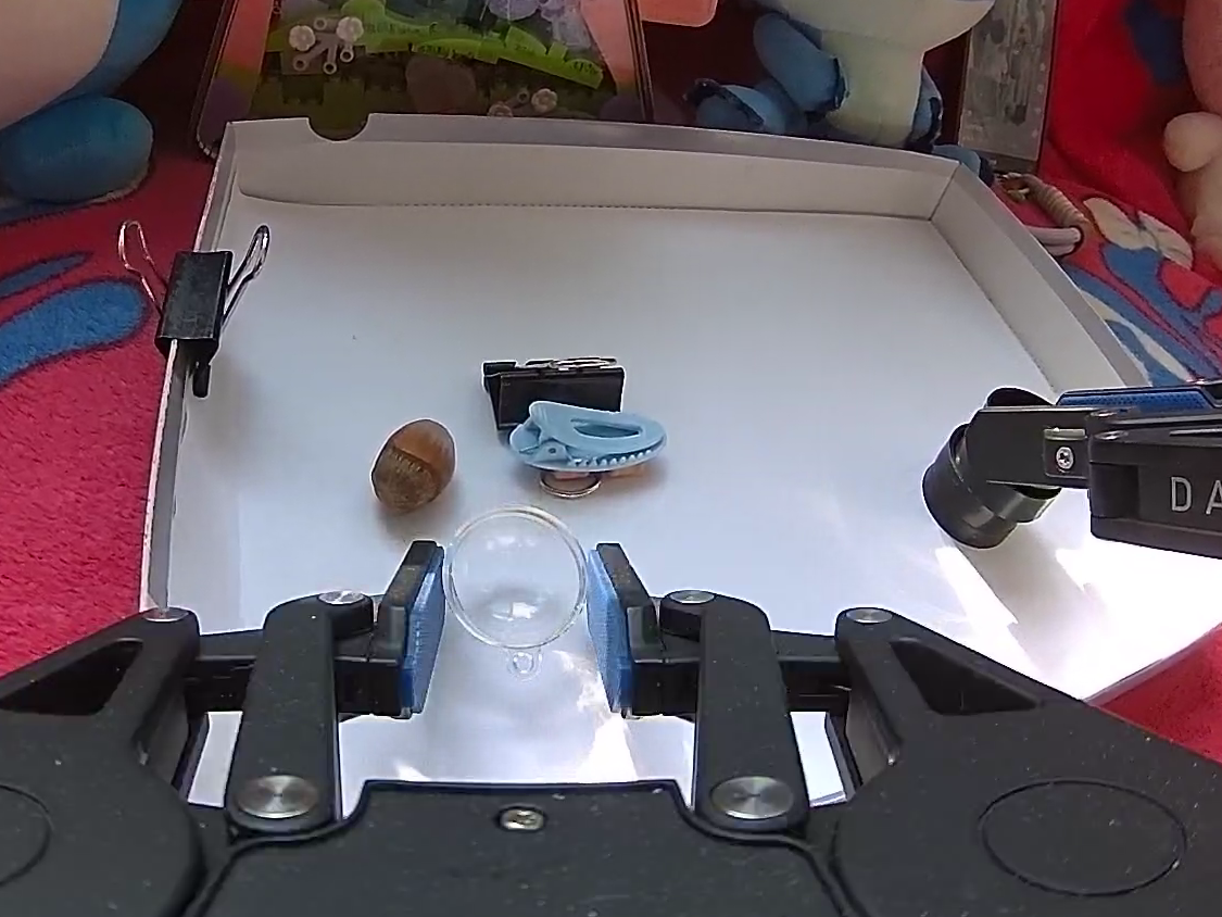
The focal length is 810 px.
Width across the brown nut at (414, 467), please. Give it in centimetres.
approximately 2.2 cm
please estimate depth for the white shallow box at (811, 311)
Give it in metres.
approximately 0.270 m
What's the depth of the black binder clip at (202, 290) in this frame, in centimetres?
approximately 18.4 cm
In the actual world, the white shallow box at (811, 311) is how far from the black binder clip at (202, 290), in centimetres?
approximately 19.7 cm
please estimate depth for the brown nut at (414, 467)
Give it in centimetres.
approximately 18.1 cm
